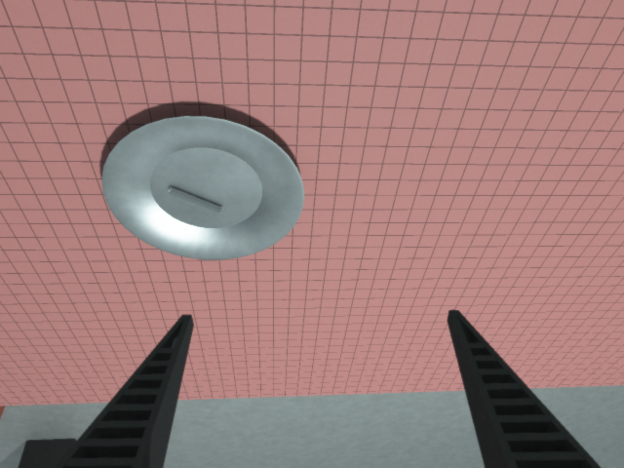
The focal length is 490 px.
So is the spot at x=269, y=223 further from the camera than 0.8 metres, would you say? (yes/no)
No

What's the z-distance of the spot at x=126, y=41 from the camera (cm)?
37.1 centimetres

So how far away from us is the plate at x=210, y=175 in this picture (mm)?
470 millimetres

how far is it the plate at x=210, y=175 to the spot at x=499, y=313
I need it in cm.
46.9 centimetres

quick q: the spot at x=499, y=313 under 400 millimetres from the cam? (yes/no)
No

